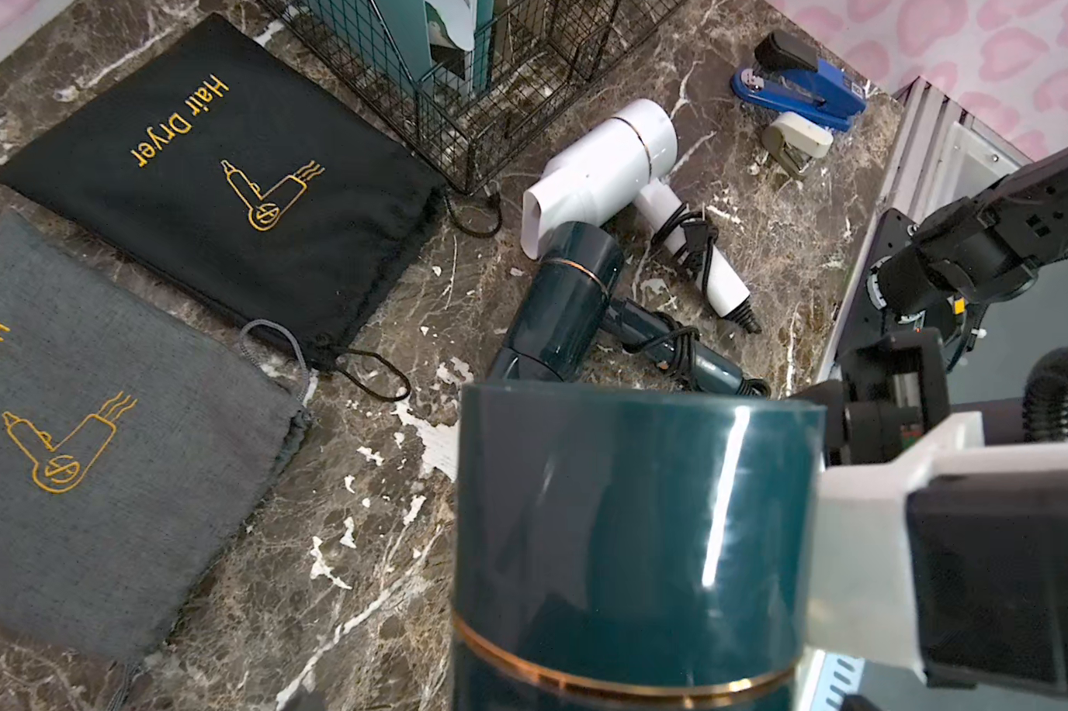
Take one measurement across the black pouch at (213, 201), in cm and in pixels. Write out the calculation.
Physical span ~ 19.4 cm
Edge pixels: (163, 276), (300, 74)
Span in the image = sqrt((300 - 163)**2 + (276 - 74)**2) = 244 px
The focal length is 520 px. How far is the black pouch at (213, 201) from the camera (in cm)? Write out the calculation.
Depth = focal length * physical span / span in the image = 520 * 19.4 / 244 = 41.3 cm
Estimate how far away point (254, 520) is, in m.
0.369
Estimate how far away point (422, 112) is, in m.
0.469
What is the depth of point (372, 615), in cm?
37.4
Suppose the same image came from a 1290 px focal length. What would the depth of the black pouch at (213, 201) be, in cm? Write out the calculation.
Depth = focal length * physical span / span in the image = 1290 * 19.4 / 244 = 102.6 cm
